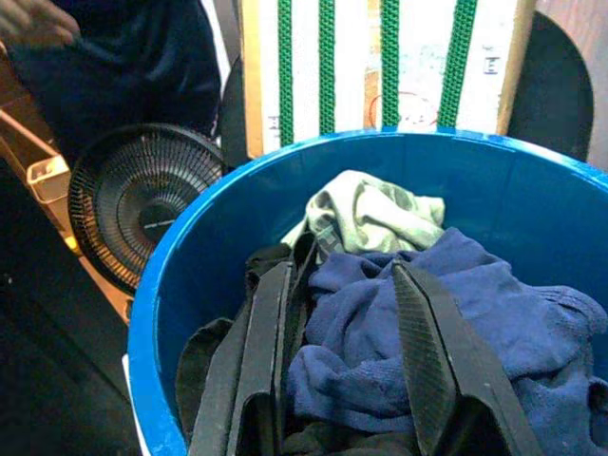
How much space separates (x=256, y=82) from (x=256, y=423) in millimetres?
367

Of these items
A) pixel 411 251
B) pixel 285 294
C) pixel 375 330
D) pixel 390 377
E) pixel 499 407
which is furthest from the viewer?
pixel 411 251

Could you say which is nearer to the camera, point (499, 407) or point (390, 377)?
point (499, 407)

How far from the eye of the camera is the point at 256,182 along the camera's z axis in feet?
1.04

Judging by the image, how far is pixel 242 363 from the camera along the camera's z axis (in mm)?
71

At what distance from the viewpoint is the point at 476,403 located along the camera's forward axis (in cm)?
6.6

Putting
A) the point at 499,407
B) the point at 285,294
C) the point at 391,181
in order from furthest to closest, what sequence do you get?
1. the point at 391,181
2. the point at 285,294
3. the point at 499,407

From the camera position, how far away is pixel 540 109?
0.38 meters

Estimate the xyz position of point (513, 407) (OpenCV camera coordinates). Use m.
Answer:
(0.036, 0.032, 0.065)

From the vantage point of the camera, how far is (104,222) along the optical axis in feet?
2.33

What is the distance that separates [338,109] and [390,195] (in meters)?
0.10

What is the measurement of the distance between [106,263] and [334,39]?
60.4 centimetres

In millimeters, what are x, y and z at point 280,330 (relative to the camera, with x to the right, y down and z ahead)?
(-5, 22, 78)

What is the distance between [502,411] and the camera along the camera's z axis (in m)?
0.06

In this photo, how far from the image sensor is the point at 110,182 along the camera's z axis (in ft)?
2.23

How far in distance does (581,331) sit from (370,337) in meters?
0.10

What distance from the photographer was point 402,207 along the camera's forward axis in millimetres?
331

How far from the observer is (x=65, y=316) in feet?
2.10

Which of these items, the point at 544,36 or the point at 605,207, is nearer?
the point at 605,207

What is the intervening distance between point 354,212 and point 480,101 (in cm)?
14.8

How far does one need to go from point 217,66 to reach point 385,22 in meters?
0.55

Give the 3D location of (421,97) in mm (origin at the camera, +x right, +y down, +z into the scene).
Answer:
(103, -112, 340)

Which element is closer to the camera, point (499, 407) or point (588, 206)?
point (499, 407)
